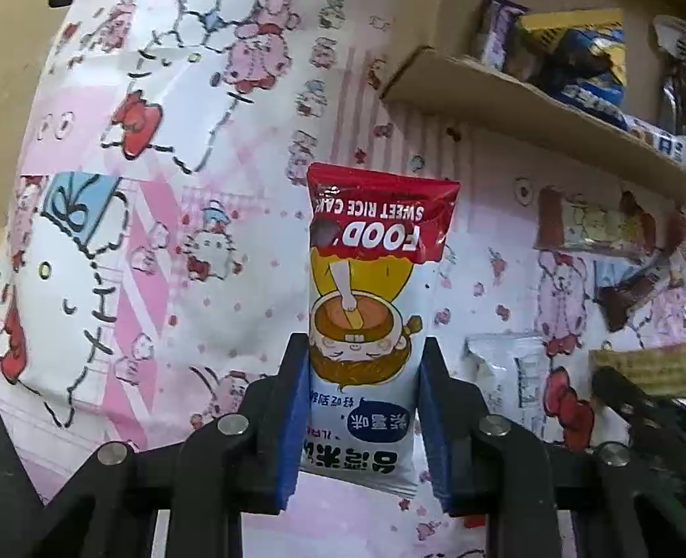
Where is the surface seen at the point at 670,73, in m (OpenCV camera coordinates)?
(0.253, -0.153, 0.208)

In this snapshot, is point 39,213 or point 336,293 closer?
point 336,293

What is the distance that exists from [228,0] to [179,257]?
0.163 m

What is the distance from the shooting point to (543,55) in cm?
19.6

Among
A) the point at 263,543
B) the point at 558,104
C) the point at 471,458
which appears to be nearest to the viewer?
the point at 471,458

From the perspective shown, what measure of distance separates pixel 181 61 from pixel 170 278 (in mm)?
123

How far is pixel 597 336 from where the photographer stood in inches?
8.59

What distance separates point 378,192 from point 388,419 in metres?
0.062

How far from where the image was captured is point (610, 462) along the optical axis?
6.3 centimetres

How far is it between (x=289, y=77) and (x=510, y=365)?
0.196 m

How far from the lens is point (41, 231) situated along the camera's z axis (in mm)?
179

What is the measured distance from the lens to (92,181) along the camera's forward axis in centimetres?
18.3

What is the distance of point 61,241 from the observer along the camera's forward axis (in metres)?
0.180

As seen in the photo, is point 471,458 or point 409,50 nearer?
point 471,458

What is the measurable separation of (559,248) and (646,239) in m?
0.088

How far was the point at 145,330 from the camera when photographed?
184 millimetres

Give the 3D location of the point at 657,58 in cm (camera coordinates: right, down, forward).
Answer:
(24.4, -16.6, 21.0)

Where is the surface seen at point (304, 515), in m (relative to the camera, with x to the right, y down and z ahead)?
(-0.020, 0.119, 0.179)

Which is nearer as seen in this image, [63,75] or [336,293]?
[336,293]

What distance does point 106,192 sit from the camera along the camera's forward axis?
0.184 m

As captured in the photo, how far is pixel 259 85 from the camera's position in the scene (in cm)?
20.1

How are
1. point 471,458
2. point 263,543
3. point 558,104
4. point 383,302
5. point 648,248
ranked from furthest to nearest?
point 648,248 > point 263,543 > point 558,104 > point 383,302 > point 471,458

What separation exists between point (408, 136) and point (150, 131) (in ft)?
0.463
